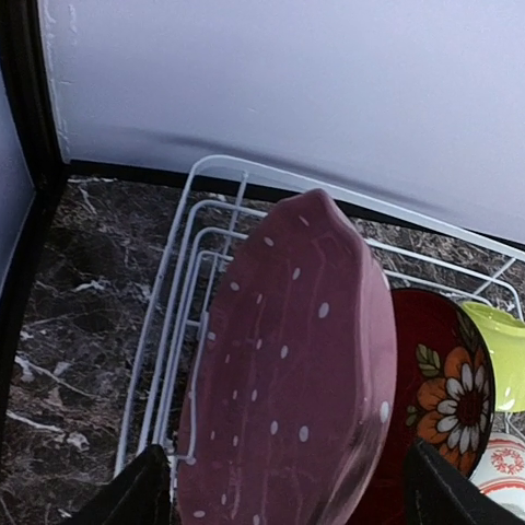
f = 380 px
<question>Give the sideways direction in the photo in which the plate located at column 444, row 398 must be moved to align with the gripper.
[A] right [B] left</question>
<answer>B</answer>
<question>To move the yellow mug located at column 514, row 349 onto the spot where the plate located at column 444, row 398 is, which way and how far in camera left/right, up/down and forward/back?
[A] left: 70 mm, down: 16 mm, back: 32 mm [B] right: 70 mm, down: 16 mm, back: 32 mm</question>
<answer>A</answer>
